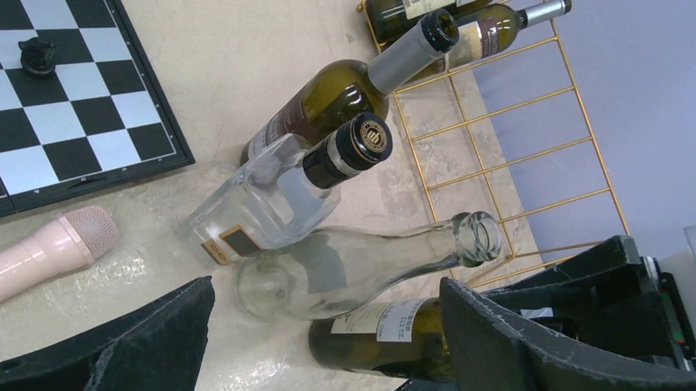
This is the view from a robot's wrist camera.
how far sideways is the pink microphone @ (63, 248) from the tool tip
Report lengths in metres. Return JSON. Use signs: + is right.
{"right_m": -0.220}
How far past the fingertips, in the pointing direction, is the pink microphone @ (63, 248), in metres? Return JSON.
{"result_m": 0.109}
